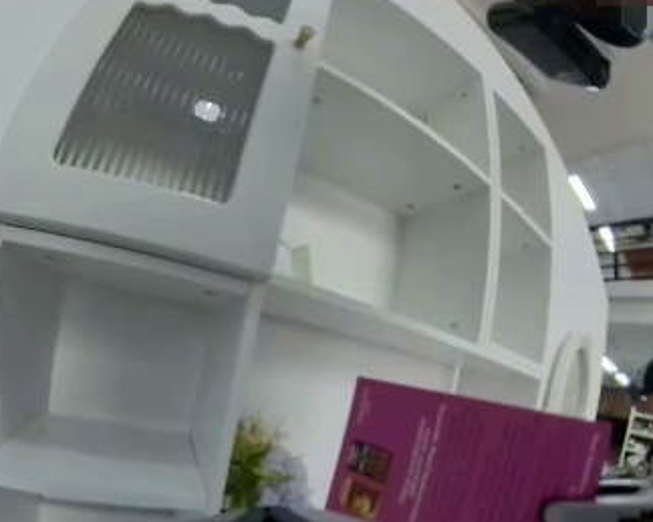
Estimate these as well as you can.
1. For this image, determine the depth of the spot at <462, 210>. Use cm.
~64.7 cm
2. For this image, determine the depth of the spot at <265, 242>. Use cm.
~31.4 cm
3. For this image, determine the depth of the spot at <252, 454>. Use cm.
~40.6 cm
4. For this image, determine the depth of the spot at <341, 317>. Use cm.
~43.9 cm
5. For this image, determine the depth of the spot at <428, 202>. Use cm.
~71.1 cm
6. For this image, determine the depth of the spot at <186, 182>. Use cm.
~29.0 cm
